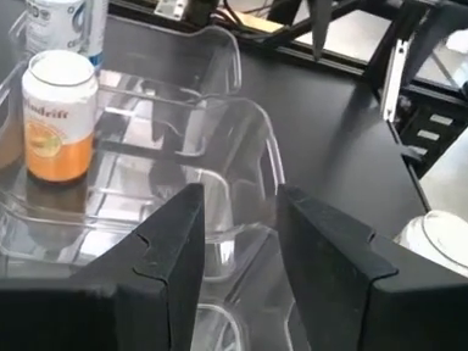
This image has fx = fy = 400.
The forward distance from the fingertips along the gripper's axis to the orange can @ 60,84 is 23.4 cm.
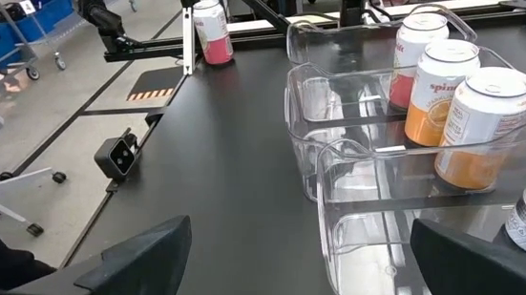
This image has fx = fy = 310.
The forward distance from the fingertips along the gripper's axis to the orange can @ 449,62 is 26.1 cm.
